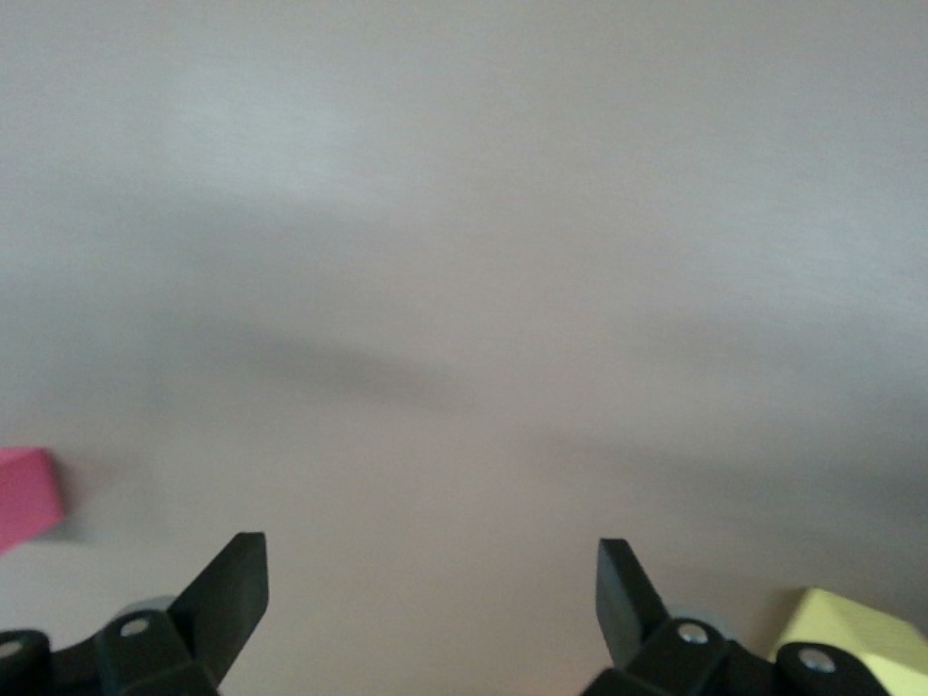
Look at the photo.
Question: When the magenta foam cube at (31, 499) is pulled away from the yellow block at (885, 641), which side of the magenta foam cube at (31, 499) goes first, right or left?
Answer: left

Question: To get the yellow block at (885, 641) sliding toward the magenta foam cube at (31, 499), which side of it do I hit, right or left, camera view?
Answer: right

